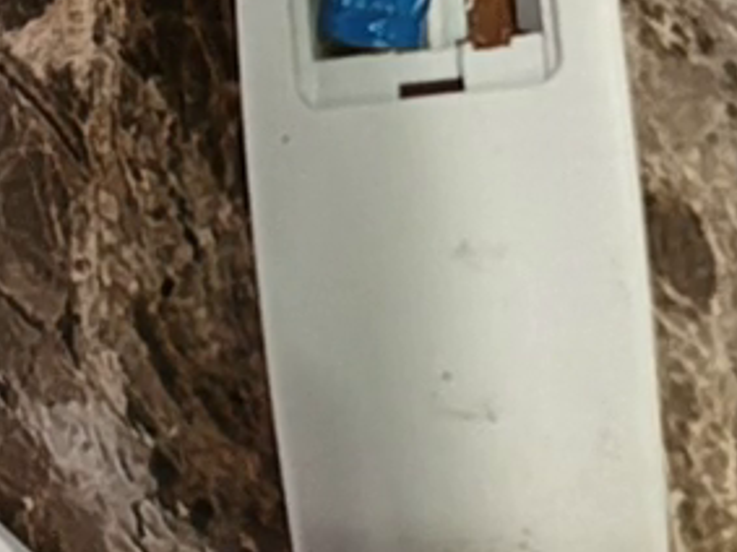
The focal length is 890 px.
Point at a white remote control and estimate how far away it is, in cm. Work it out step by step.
Position in the image: (462, 352)
Opposite edges: (254, 228), (640, 195)
Apparent size = √((640 − 254)² + (228 − 195)²) = 387 px
Physical size ≈ 3.4 cm
Distance from the camera = focal length × physical size ÷ apparent size = 890 × 3.4 ÷ 387 = 7.8 cm
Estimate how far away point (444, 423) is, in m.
0.076
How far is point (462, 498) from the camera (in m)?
0.076
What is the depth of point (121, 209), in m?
0.103
